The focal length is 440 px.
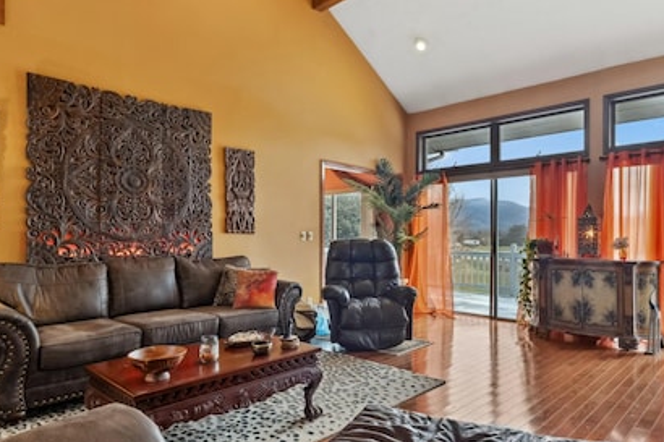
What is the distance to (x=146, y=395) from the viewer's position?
212cm

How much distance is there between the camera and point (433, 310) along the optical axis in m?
6.36

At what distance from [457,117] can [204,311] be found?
4448 mm

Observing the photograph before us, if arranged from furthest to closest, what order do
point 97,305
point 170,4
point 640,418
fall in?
point 170,4, point 97,305, point 640,418

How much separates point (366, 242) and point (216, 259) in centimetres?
159

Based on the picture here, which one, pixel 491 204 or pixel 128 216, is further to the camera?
pixel 491 204

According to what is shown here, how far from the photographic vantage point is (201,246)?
4.72 meters

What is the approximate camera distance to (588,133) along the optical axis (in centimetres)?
497

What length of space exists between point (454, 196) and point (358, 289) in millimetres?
2529

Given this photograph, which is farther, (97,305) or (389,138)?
(389,138)

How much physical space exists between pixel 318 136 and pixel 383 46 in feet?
5.17

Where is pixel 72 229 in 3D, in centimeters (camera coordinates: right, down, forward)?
(-218, 8, 400)

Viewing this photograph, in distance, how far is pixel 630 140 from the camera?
4676 millimetres

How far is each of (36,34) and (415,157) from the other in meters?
4.75

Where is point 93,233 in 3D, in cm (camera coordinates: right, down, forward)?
(-206, 13, 410)

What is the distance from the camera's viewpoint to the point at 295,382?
2.66m

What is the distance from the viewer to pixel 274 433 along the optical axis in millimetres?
2565

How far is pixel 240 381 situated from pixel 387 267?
262 centimetres

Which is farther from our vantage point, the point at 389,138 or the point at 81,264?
the point at 389,138

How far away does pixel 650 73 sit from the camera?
14.8ft

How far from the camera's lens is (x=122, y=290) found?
3887 mm

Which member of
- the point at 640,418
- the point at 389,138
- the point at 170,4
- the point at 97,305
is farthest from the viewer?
the point at 389,138

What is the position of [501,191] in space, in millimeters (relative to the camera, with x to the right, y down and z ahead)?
(2375, -402, 5883)
